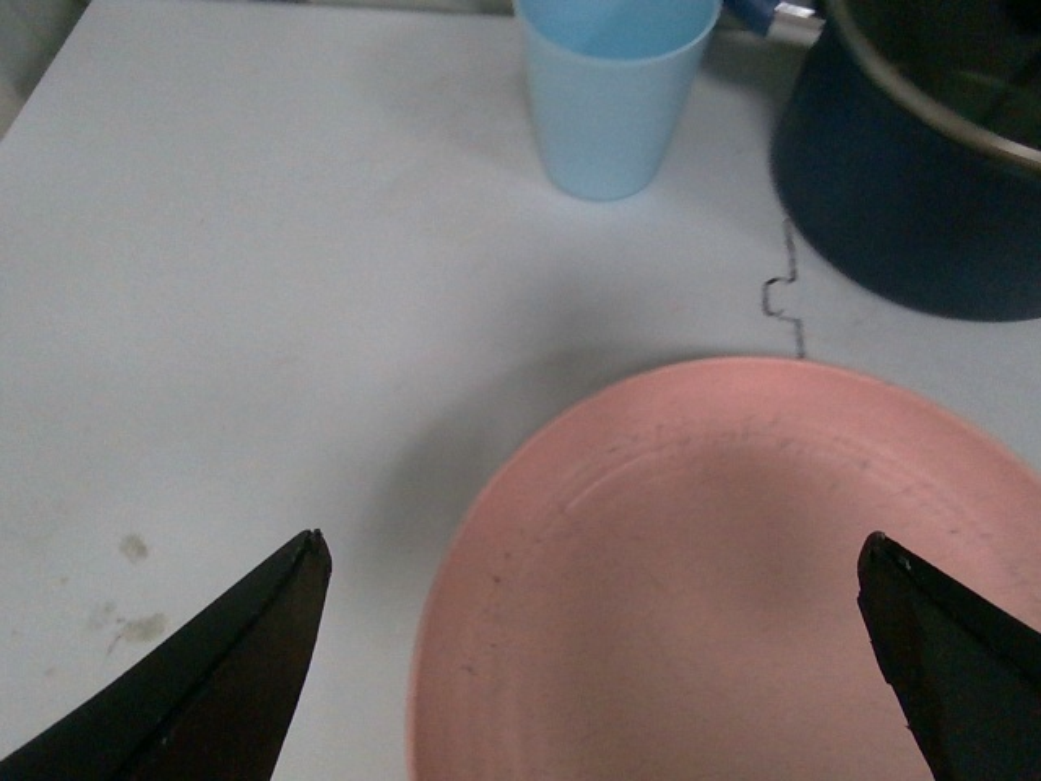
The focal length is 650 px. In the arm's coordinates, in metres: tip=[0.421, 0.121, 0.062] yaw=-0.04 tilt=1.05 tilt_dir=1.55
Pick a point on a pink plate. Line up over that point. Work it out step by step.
Pink plate: at (641, 614)
Where the gripper would land: (555, 662)
Error right in the picture ≈ 0.029 m
Error up in the picture ≈ 0.015 m
Picture right, in the arm's axes = (cos(yaw), sin(yaw)) = (cos(-0.04), sin(-0.04)) = (0.999, -0.040)
Picture up, in the arm's axes = (-sin(yaw), cos(yaw)) = (0.040, 0.999)
Move = error right × picture right + error up × picture up = 0.029 × (0.999, -0.040) + 0.015 × (0.040, 0.999) = (0.030, 0.014) m
Target = tip + move = (0.421, 0.121) + (0.030, 0.014) = (0.451, 0.135) m
Distance to move = √(0.030² + 0.014²) = 0.033 m
Already lined up (within 0.02 m)? 0.033 ≥ 0.02, so no
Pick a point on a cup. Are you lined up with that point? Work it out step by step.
Cup: at (630, 39)
Where the gripper would land: (555, 662)
Error right in the picture ≈ 0.034 m
Error up in the picture ≈ 0.245 m
Picture right, in the arm's axes = (cos(yaw), sin(yaw)) = (cos(-0.04), sin(-0.04)) = (0.999, -0.040)
Picture up, in the arm's axes = (-sin(yaw), cos(yaw)) = (0.040, 0.999)
Move = error right × picture right + error up × picture up = 0.034 × (0.999, -0.040) + 0.245 × (0.040, 0.999) = (0.044, 0.243) m
Target = tip + move = (0.421, 0.121) + (0.044, 0.243) = (0.465, 0.364) m
Distance to move = √(0.044² + 0.243²) = 0.247 m
Lined up (within 0.02 m)? 0.247 ≥ 0.02, so no
